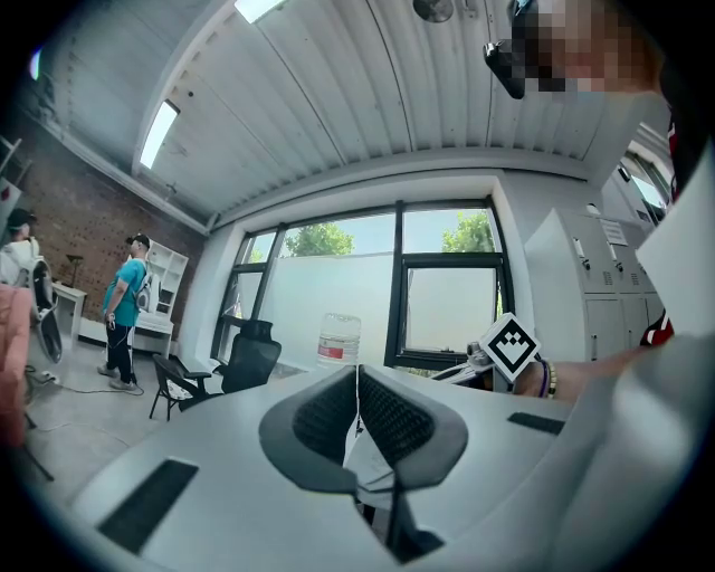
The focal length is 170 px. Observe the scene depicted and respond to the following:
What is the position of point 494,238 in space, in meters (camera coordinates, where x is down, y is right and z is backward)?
(-0.472, 1.398, -1.416)

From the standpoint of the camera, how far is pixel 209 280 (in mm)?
2456

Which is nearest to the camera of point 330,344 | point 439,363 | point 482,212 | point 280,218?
point 330,344

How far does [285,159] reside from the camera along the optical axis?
1750mm

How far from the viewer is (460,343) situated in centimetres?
136.7

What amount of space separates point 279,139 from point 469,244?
2.393 m

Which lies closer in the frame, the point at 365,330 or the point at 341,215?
the point at 365,330

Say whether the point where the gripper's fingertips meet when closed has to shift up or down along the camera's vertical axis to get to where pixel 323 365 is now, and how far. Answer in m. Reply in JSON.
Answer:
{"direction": "down", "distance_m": 0.419}

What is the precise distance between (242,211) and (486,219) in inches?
142.03

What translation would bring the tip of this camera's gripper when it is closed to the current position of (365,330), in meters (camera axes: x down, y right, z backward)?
(0.398, 0.076, -1.522)

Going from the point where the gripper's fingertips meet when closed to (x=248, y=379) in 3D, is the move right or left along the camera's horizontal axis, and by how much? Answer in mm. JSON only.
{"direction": "left", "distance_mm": 927}

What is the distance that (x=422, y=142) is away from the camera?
4.602ft

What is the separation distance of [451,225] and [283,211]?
2256 mm

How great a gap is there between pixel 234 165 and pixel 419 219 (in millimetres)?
2634

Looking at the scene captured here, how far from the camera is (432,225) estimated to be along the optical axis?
1722mm

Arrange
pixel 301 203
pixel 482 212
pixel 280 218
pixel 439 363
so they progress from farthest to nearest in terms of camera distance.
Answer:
pixel 280 218 → pixel 301 203 → pixel 482 212 → pixel 439 363

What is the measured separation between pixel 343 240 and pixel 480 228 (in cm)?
159.6

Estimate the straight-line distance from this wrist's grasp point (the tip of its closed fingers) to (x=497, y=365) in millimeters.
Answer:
176

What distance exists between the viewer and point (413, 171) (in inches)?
61.51

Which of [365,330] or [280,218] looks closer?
[365,330]

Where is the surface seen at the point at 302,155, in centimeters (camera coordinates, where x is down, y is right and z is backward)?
(-156.9, -67.0, -170.5)

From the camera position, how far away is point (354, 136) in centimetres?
144.7

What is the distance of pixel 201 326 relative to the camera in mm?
2186

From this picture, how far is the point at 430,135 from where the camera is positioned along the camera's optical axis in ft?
4.287

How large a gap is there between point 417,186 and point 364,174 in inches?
23.45

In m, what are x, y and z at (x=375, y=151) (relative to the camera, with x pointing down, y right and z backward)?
(-1.493, 0.207, -1.594)

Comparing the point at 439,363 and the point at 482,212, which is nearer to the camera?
the point at 439,363
